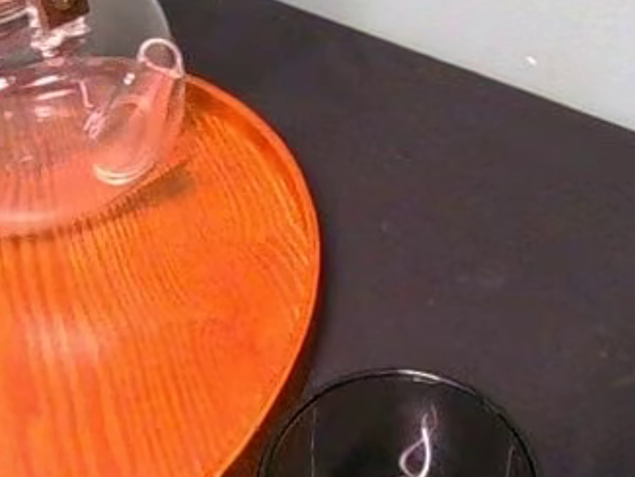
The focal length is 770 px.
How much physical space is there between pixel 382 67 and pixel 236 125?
103 mm

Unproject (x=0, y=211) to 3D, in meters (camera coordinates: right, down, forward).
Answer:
(-0.120, -0.010, 0.305)

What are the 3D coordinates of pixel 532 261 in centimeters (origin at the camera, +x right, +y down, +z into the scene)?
(8.8, 1.0, 30.8)

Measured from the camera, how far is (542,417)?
0.250m

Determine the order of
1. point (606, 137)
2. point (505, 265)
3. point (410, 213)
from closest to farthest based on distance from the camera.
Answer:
point (505, 265), point (410, 213), point (606, 137)

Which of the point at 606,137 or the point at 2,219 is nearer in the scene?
the point at 2,219

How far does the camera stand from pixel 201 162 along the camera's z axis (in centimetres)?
36.1

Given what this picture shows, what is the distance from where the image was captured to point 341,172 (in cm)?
36.0

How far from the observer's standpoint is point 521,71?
406 mm

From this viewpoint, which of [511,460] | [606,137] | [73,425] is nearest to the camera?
[511,460]

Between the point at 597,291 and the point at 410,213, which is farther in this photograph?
the point at 410,213

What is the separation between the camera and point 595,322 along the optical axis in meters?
0.281

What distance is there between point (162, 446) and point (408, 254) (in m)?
0.126

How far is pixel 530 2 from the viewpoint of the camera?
382mm

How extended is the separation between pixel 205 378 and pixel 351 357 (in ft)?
0.169

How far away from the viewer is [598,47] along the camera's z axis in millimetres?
369

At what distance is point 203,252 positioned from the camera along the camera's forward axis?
0.315 metres

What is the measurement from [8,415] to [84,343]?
3.6cm

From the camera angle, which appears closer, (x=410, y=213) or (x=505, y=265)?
(x=505, y=265)

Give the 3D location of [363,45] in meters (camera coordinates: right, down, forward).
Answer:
(0.027, -0.112, 0.455)

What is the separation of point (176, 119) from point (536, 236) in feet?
0.512

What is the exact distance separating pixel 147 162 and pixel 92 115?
1.12 inches

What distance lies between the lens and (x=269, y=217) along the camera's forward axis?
1.079 ft
